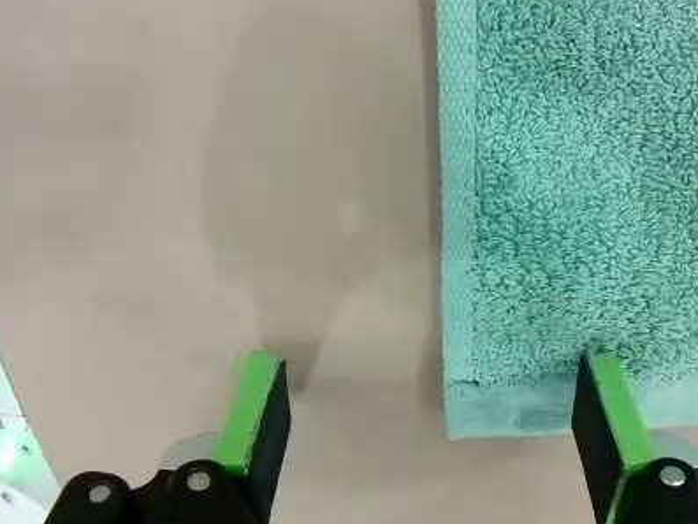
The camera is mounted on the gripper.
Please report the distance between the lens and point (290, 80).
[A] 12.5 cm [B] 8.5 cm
[A] 12.5 cm
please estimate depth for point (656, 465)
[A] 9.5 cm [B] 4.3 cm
[A] 9.5 cm
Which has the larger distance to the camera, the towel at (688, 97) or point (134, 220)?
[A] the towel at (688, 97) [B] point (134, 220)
[B] point (134, 220)
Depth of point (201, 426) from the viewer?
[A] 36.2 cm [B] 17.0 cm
[B] 17.0 cm
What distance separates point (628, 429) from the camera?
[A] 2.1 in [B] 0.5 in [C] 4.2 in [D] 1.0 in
[C] 4.2 in
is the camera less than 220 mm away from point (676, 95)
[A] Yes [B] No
[A] Yes
